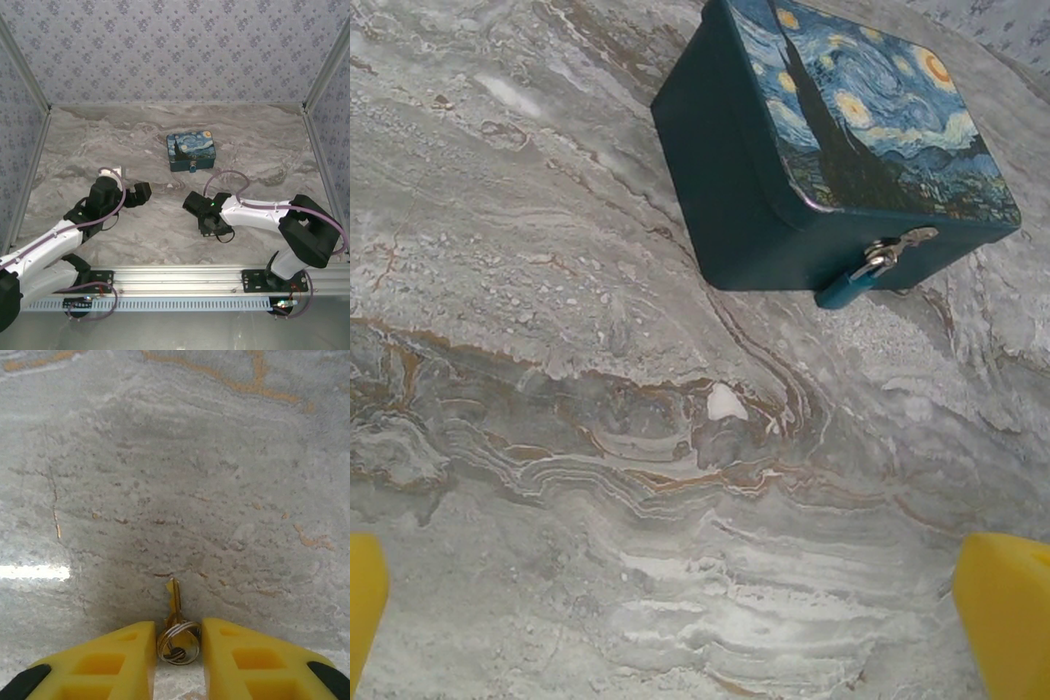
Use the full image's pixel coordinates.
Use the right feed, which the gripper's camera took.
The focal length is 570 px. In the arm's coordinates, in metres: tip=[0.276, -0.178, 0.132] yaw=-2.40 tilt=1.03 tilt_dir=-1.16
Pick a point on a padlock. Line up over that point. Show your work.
Padlock: at (861, 276)
Where the gripper would land: (497, 612)
Error right in the picture ≈ 0.161 m
Error up in the picture ≈ 0.165 m
Picture right, in the arm's axes = (cos(yaw), sin(yaw)) = (cos(-2.40), sin(-2.40)) = (-0.737, -0.675)
Picture up, in the arm's axes = (-sin(yaw), cos(yaw)) = (0.675, -0.737)
Move = error right × picture right + error up × picture up = 0.161 × (-0.737, -0.675) + 0.165 × (0.675, -0.737) = (-0.007, -0.230) m
Goal = tip + move = (0.276, -0.178) + (-0.007, -0.230) = (0.269, -0.408) m
Distance to move = √((-0.007)² + (-0.230)²) = 0.230 m
Lined up before moving (within 0.02 m)? 0.230 ≥ 0.02, so no
